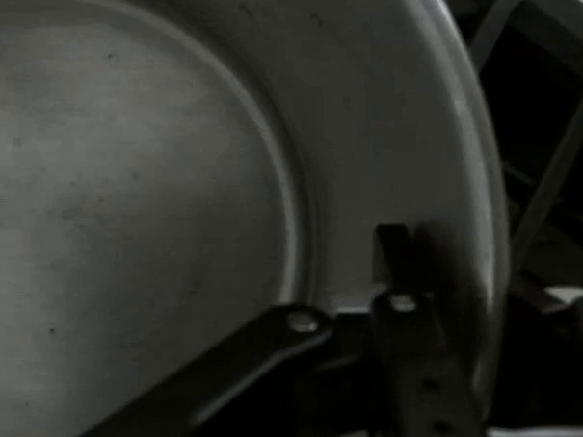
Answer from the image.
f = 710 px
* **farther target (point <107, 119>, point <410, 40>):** Point <107, 119>.
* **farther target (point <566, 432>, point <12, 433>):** Point <12, 433>.
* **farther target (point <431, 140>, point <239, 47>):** Point <239, 47>.
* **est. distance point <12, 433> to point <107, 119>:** 0.092 m.
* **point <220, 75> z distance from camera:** 0.204 m.
